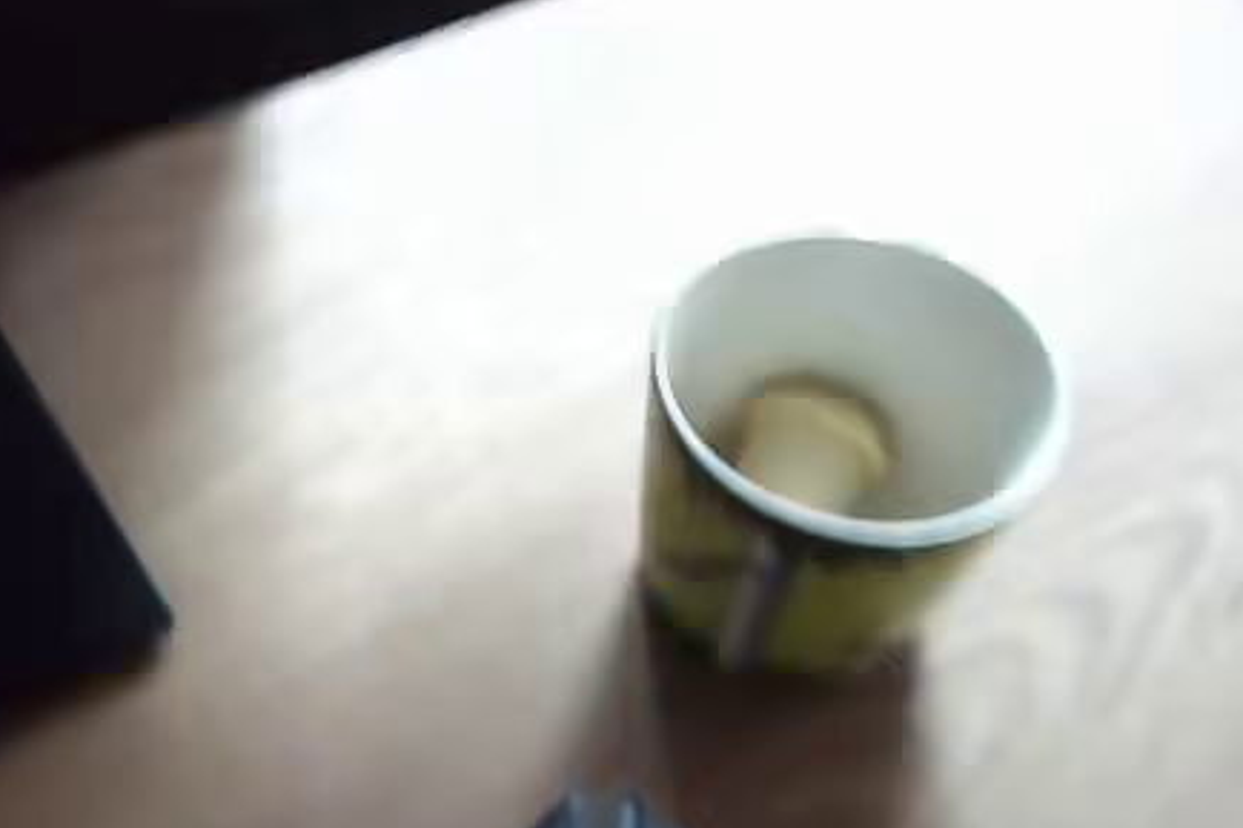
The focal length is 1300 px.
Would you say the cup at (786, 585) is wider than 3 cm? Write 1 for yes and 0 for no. 1
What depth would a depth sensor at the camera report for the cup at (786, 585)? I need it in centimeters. Approx. 25.7 cm
